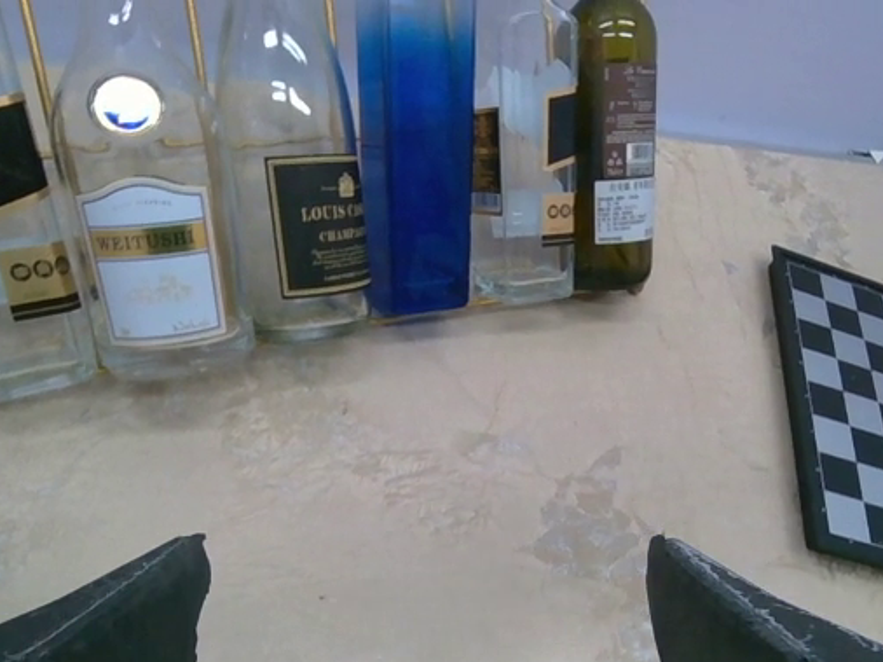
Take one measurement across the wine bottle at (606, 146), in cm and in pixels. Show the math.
Real size ≈ 5.9 cm
Endpoints: (579, 146), (656, 146)
Apparent size = 656 − 579 = 77 px
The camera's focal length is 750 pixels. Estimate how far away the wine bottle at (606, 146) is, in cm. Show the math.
Distance = focal length × real size / apparent size = 750 × 5.9 / 77 = 57.5 cm
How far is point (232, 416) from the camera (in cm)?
47.5
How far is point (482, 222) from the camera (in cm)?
53.3
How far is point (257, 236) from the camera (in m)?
0.431
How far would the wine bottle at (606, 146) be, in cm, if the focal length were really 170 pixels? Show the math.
Distance = focal length × real size / apparent size = 170 × 5.9 / 77 = 13.0 cm
